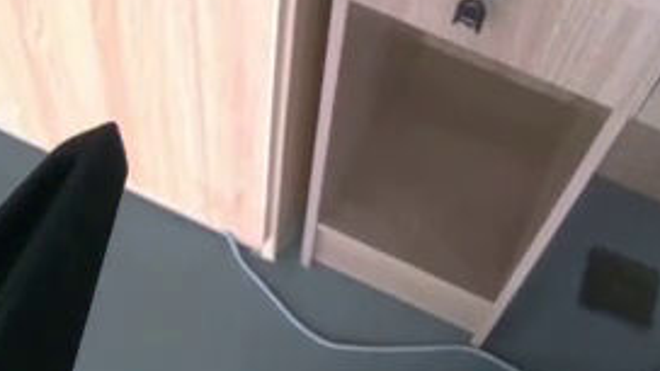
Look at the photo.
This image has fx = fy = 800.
(1) Which is nearer to us in this shot, the spot at pixel (321, 209) or the spot at pixel (595, 265)?
Solution: The spot at pixel (321, 209), I think.
(2) How far into the scene is the spot at pixel (175, 323), counting from the camera? Report lengths in centimetres. Roughly is fine.
Solution: Estimated at 115 centimeters.
(3) Distance of the spot at pixel (370, 146) from the lens? Report lengths in centimetres. Roughly is fine.
Solution: Roughly 117 centimeters from the viewpoint.
(4) What's the distance from my viewpoint to the spot at pixel (299, 243)? Report lengths in centimetres. Roughly is fine.
Solution: Roughly 121 centimeters.
(5) For this image, determine the depth of the spot at pixel (319, 221). Report lengths in centimetres. Roughly is fine.
Solution: It's 109 centimeters away.
